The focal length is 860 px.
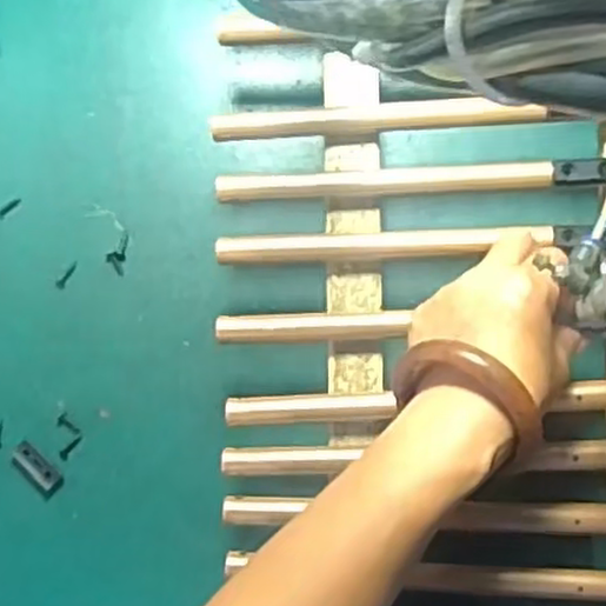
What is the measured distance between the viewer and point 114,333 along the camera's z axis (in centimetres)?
56.7

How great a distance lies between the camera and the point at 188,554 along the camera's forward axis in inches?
22.03

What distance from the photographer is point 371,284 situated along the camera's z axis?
50.9cm

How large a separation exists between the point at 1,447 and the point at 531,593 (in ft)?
1.137

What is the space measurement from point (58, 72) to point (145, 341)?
192 millimetres

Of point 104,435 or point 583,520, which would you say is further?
point 104,435

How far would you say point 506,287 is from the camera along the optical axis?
415mm

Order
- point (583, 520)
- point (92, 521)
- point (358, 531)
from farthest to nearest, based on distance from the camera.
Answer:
point (92, 521)
point (583, 520)
point (358, 531)

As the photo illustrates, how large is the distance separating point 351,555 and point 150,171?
0.317 metres

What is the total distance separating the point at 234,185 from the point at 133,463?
0.643 feet

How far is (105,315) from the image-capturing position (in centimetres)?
56.7

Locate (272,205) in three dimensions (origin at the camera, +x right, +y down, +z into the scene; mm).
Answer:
(-20, -63, 560)

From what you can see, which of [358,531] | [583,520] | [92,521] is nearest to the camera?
[358,531]

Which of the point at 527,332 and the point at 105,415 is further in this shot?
the point at 105,415

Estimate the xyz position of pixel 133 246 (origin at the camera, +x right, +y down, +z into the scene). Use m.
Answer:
(-0.112, -0.037, 0.572)

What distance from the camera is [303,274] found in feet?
1.847

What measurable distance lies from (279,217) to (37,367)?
18.9cm

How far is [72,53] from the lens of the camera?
0.587 metres

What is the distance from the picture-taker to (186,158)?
0.586m

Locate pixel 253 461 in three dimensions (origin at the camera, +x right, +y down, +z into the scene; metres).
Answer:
(-0.029, 0.093, 0.499)

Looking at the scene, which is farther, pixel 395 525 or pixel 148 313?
pixel 148 313

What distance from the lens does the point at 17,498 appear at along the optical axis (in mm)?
565
